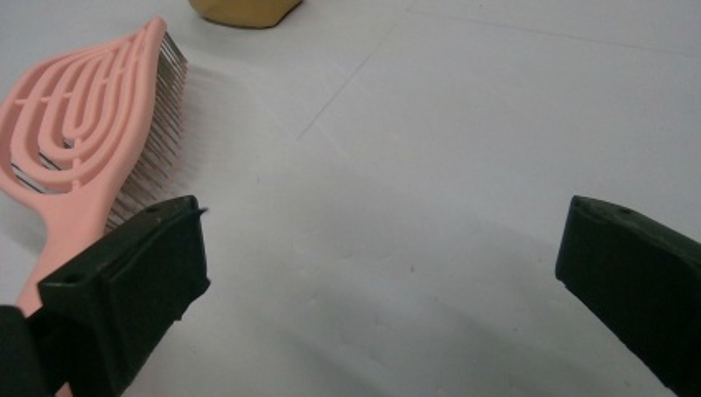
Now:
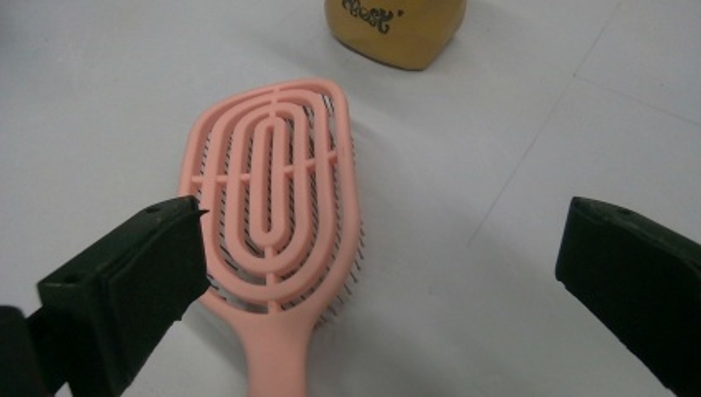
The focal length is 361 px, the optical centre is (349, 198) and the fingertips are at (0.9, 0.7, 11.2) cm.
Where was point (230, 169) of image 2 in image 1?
[54, 92]
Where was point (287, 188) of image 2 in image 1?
[103, 95]
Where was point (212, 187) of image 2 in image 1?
[34, 106]
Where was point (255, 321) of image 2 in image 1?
[57, 199]
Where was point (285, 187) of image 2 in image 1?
[98, 94]
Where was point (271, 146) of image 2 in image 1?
[95, 71]
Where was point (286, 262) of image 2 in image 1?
[90, 145]
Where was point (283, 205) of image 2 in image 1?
[94, 105]
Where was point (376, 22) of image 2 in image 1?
out of view
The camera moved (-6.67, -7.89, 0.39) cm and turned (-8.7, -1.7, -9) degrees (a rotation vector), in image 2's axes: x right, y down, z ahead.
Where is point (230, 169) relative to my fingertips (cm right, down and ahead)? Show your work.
Match in image 1: (54, 92)
Lens distortion: small
Without the rotation = (54, 92) rotated by (8.7, 1.7, 9) degrees = (77, -15)
Shift in y = -15 - 169 = -184 px
Pixels from centre = -15 - 198 = -213 px
Depth = (focal length × move down - pixels from centre × move ahead) / shift = (361 × (-7.89) - (-213) × 0.39) / (-184) = (-2848.29 - (-83.07)) / (-184) = -2765.22 / (-184) = 15.0 cm
Right of the camera = (x - centre x) × depth / focal length = (230 - 349) × 15.0 / 361 = -4.9 cm
Down from the camera = (y - centre y) × depth / focal length = (169 - 198) × 15.0 / 361 = -1.2 cm
Offset = (right, down, depth) - fingertips = (-4.9, -1.2, 15.0) - (0.9, 0.7, 11.2) = (-5.8, -1.9, 3.8) cm
Between the fingers? no
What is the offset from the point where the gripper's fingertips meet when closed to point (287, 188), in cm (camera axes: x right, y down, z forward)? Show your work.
Match in image 1: (103, 95)
Lens distortion: small
Without the rotation = (103, 95) rotated by (8.7, 1.7, 9) degrees = (127, -4)
Shift in y = -4 - 188 = -192 px
Pixels from centre = -4 - 198 = -202 px
Depth = (focal length × move down - pixels from centre × move ahead) / shift = (361 × (-7.89) - (-202) × 0.39) / (-192) = (-2848.29 - (-78.78)) / (-192) = -2769.51 / (-192) = 14.4 cm
Right of the camera = (x - centre x) × depth / focal length = (287 - 349) × 14.4 / 361 = -2.5 cm
Down from the camera = (y - centre y) × depth / focal length = (188 - 198) × 14.4 / 361 = -0.4 cm
Offset = (right, down, depth) - fingertips = (-2.5, -0.4, 14.4) - (0.9, 0.7, 11.2) = (-3.4, -1.1, 3.2) cm
Between the fingers? no
